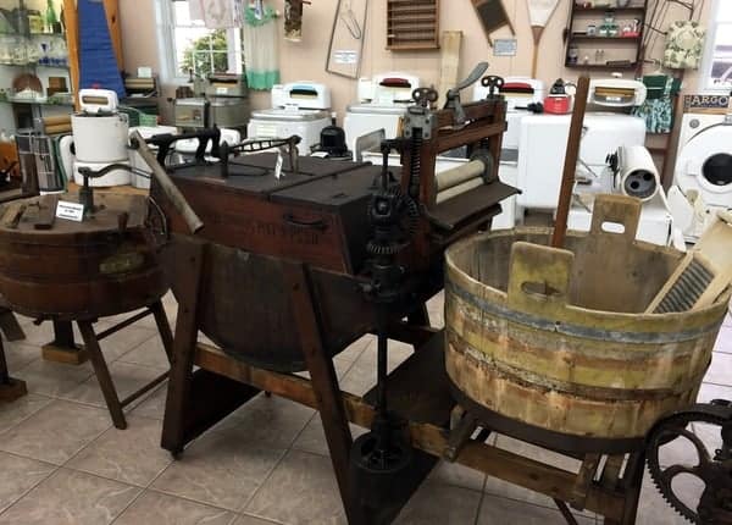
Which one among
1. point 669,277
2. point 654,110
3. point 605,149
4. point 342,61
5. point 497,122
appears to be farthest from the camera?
point 342,61

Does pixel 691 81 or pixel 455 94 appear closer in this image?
pixel 455 94

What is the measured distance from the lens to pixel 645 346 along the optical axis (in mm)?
1185

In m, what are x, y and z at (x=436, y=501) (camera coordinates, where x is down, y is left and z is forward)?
(0.82, -0.24, 2.12)

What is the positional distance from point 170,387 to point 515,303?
1444mm

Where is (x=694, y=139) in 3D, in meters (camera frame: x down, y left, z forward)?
(-0.89, -2.40, 4.48)

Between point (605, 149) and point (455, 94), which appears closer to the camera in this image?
point (455, 94)

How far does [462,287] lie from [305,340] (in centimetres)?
59

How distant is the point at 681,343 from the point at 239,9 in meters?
5.04

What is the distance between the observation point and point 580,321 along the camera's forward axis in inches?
46.9

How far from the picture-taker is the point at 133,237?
7.85 ft

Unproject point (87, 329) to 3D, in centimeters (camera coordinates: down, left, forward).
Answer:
(27, 113, 249)

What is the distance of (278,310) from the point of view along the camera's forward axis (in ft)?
5.96

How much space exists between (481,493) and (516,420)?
943 mm

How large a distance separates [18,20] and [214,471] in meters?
5.93

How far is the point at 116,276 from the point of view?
2402 millimetres

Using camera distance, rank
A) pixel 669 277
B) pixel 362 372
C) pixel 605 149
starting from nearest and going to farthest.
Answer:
pixel 669 277
pixel 362 372
pixel 605 149

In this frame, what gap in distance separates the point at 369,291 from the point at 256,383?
28.2 inches

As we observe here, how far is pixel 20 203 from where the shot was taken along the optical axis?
2703 millimetres

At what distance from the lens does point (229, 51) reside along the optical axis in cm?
620

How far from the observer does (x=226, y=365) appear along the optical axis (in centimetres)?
208

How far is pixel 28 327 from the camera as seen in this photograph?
3.42 meters

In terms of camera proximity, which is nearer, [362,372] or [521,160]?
[362,372]
